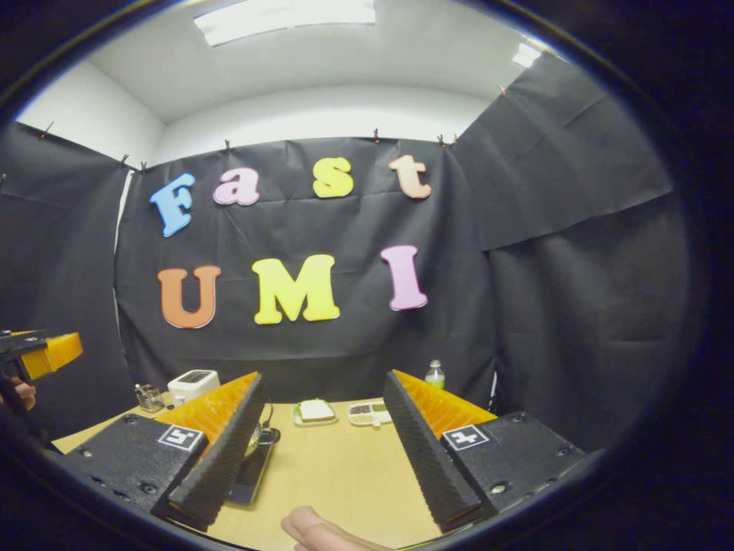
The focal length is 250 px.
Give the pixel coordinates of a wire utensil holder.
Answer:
(146, 396)

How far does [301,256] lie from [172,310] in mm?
638

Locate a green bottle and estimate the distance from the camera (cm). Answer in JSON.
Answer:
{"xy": [435, 375], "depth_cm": 67.1}

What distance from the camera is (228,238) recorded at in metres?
0.979

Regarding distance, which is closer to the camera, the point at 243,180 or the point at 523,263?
the point at 523,263

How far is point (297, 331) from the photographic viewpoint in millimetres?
962

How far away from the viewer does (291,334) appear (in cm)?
95.5

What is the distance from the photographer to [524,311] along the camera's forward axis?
33.82 inches

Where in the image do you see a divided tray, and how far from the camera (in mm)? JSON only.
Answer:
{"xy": [366, 413], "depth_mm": 691}

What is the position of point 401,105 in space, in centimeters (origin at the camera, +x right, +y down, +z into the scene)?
(38.5, -164.8, 163.2)

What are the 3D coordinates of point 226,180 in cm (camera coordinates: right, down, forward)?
(-69.2, -56.4, 102.7)

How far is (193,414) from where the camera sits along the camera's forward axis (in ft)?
0.239

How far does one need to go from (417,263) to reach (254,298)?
72.7 centimetres

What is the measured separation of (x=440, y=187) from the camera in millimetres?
1174

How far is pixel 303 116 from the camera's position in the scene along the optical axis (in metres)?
1.495

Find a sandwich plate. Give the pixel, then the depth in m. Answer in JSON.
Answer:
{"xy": [314, 411], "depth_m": 0.671}

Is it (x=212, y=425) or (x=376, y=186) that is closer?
(x=212, y=425)

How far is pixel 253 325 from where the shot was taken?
0.931 meters

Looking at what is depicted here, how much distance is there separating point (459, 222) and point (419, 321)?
57.5cm

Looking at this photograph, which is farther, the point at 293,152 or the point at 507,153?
the point at 293,152

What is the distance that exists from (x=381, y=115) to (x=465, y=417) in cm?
211.8
